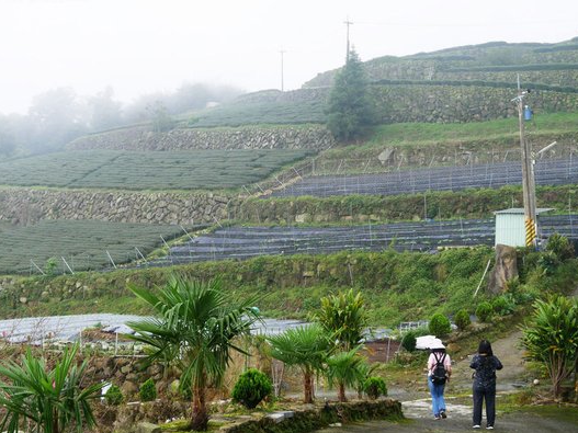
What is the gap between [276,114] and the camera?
3034 inches

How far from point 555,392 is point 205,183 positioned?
43.0 metres

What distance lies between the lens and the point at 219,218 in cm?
5032

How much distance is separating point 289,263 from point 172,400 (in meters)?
19.8

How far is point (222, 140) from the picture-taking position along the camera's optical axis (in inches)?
2836

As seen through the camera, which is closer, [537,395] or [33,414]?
[33,414]

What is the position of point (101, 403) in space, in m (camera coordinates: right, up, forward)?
(-4.28, -4.28, 17.16)

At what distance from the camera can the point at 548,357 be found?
14.1 meters

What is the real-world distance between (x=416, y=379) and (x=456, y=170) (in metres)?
30.3

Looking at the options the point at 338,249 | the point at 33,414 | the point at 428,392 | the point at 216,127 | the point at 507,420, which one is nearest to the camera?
the point at 33,414

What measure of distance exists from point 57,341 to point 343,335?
14.6 meters

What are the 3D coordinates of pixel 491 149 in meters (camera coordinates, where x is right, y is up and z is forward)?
(13.91, 4.59, 52.02)

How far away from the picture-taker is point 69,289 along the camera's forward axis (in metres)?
40.0

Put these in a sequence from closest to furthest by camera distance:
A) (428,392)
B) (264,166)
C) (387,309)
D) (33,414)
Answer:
1. (33,414)
2. (428,392)
3. (387,309)
4. (264,166)

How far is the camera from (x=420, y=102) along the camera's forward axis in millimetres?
66511

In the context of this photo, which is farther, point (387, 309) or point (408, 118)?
point (408, 118)

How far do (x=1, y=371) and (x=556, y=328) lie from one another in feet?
34.1

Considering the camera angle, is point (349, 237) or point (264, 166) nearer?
point (349, 237)

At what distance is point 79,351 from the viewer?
72.2 feet

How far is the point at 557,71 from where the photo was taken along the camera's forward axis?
66680 mm

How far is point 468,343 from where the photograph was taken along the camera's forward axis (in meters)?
21.4

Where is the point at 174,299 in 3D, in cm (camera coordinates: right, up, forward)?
(-124, -91, 819)

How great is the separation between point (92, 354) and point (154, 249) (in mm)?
23611
